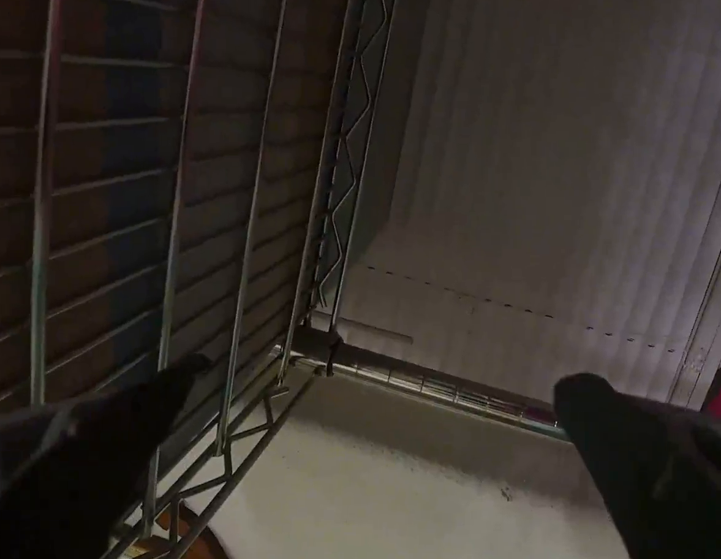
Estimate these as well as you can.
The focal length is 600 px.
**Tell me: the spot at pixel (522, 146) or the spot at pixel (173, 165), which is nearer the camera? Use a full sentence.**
The nearer to the camera, of the spot at pixel (522, 146) and the spot at pixel (173, 165), is the spot at pixel (173, 165).

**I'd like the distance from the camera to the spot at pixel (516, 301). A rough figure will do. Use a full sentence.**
The spot at pixel (516, 301) appears at a camera distance of 62 cm.

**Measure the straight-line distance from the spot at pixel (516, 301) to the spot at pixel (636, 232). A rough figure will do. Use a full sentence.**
Between the spot at pixel (516, 301) and the spot at pixel (636, 232), the distance is 14 cm.

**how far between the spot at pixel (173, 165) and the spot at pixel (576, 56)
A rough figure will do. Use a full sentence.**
A straight line from the spot at pixel (173, 165) to the spot at pixel (576, 56) would be 43 cm long.

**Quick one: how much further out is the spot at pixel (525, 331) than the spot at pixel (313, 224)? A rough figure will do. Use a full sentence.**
The distance from the camera to the spot at pixel (525, 331) minus the distance to the spot at pixel (313, 224) comes out to 20 cm.

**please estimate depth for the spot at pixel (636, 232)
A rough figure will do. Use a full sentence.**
Along the camera's viewing axis, the spot at pixel (636, 232) is 56 cm out.

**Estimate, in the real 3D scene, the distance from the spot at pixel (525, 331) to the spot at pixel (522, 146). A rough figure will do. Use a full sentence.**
The segment joining the spot at pixel (525, 331) and the spot at pixel (522, 146) has a length of 19 cm.

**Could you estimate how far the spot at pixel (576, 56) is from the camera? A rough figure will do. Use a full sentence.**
The estimated depth of the spot at pixel (576, 56) from the camera is 52 cm.

